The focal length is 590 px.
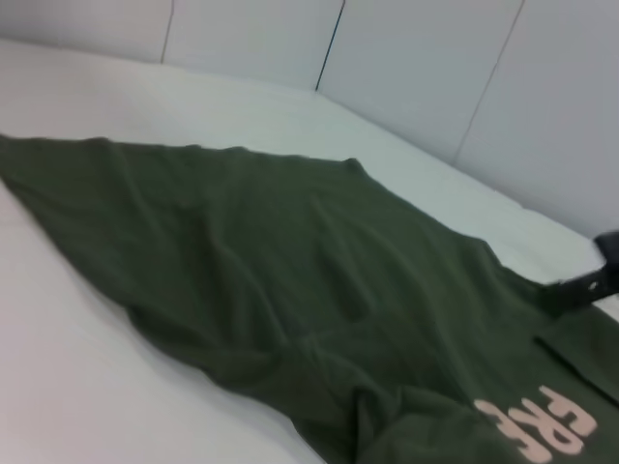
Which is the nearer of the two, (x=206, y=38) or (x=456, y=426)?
(x=456, y=426)

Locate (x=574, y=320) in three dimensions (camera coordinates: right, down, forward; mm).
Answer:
(256, 80, 560)

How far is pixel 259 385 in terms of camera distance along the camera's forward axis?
34.3cm

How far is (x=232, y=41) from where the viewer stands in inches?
45.64

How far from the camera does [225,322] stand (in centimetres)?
40.3

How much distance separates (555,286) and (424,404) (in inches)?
12.80

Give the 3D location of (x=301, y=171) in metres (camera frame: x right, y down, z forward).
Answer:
(-0.002, -0.084, 0.765)

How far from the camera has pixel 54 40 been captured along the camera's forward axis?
952 mm

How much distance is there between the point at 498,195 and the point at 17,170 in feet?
2.526

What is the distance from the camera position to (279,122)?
39.04 inches

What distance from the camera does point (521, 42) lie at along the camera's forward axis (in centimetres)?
103.4

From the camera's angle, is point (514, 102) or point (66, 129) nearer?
point (66, 129)

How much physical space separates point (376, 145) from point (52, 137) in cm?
60.1

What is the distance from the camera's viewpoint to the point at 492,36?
1070 millimetres

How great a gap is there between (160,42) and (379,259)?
69.2 centimetres

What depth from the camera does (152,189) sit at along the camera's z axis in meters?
0.572

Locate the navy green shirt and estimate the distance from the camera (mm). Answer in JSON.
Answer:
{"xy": [290, 289], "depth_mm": 477}

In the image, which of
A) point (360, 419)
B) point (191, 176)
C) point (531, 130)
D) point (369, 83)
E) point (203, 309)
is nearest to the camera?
point (360, 419)

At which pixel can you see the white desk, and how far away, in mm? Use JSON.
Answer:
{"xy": [87, 387], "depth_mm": 317}
